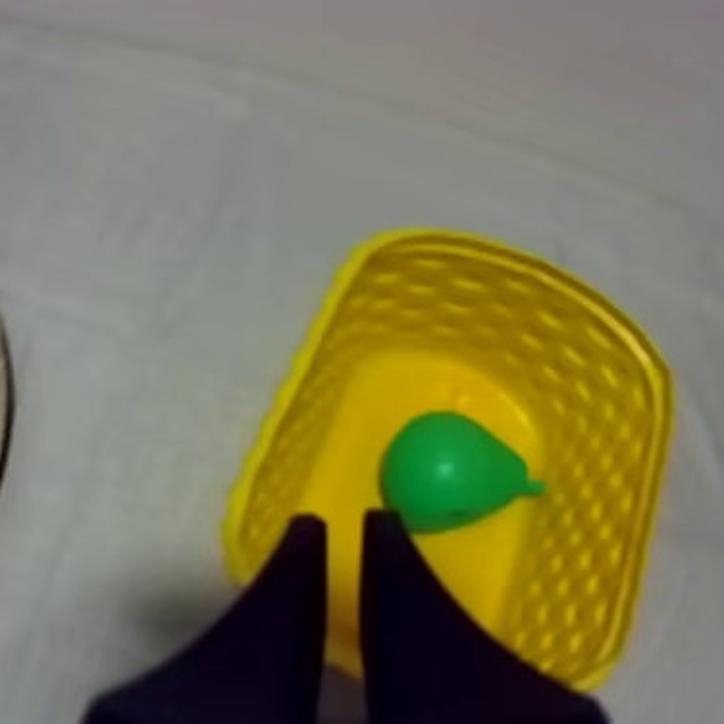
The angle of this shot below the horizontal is 63°.
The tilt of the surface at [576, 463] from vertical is 18°.
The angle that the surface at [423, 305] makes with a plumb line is 7°.
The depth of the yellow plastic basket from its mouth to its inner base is 10.8 centimeters.
